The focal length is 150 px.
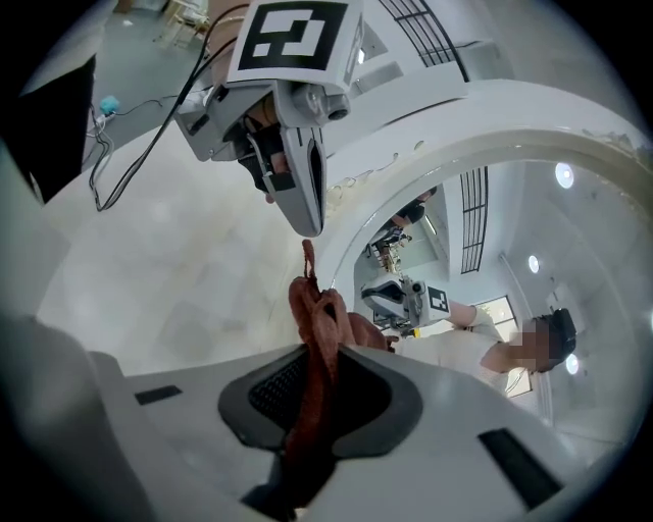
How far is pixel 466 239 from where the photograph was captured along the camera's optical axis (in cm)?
372.7

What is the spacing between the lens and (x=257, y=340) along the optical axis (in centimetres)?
20.4

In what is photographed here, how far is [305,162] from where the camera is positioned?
0.11 metres

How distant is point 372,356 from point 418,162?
299 millimetres

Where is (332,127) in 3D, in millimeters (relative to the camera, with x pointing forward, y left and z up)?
(851, -42, 926)

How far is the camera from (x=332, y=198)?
31.9cm

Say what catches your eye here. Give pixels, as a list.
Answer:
- mirror (491, 264)
- cloth (316, 336)

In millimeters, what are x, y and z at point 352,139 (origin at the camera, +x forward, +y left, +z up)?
(874, -181, 848)

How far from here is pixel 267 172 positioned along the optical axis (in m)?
0.11

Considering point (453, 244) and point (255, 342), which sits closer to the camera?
point (255, 342)

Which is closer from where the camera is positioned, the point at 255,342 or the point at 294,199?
the point at 294,199

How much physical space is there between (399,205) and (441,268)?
651.9 centimetres

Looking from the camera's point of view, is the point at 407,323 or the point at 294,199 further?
the point at 407,323

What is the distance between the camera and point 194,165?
0.24m

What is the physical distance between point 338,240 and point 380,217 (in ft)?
0.29

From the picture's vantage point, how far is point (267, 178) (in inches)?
4.24

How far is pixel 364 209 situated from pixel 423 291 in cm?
19.7

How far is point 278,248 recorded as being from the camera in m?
0.30
